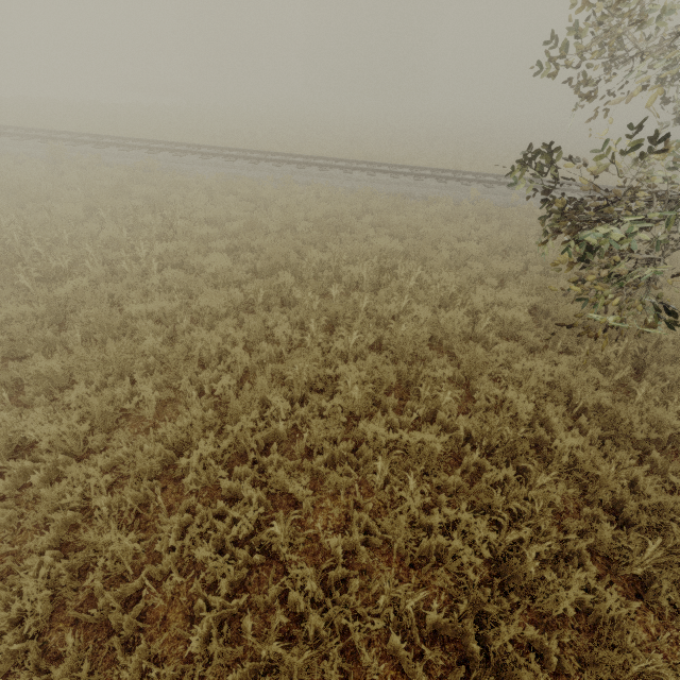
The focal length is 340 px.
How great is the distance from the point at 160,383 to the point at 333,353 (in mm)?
2810

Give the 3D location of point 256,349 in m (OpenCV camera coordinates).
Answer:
(-1.53, 0.17, 6.23)

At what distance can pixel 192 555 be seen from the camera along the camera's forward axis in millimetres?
3734

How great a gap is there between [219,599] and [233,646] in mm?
460

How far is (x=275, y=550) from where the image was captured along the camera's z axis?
3.56 m

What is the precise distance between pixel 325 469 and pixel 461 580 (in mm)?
1958

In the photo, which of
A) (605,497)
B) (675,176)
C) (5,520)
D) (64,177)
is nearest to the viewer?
(5,520)

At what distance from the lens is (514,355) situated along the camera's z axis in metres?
6.52

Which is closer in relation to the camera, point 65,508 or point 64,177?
point 65,508

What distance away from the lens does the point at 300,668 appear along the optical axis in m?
2.83

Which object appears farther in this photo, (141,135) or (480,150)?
(480,150)

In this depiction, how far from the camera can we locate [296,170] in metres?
15.2

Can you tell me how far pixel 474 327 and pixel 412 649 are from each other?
5.97 m

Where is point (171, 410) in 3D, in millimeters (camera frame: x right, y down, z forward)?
(-2556, 1072, 5160)

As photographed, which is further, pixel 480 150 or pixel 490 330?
pixel 480 150

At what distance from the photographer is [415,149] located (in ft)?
77.4

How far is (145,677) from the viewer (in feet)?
9.77

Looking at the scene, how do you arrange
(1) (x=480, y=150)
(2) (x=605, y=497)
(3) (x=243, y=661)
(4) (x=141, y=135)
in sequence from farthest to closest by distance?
1. (1) (x=480, y=150)
2. (4) (x=141, y=135)
3. (2) (x=605, y=497)
4. (3) (x=243, y=661)

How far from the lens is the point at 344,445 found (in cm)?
452
